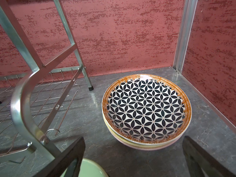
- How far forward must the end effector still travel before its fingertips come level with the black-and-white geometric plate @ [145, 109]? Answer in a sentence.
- It's 14.0 cm.
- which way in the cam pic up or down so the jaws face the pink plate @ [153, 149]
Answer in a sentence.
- It has to go down to point at the pink plate @ [153, 149].
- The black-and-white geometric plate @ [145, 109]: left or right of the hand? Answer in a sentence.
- That's right.
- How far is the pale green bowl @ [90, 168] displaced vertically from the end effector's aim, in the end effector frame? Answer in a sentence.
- Shift 4.8 cm down to line up.
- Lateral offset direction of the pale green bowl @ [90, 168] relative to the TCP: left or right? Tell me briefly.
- Easy: left.
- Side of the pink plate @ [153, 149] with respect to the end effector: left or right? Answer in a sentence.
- I'm going with right.
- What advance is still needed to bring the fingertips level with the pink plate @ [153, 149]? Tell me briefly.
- 4.2 cm more.
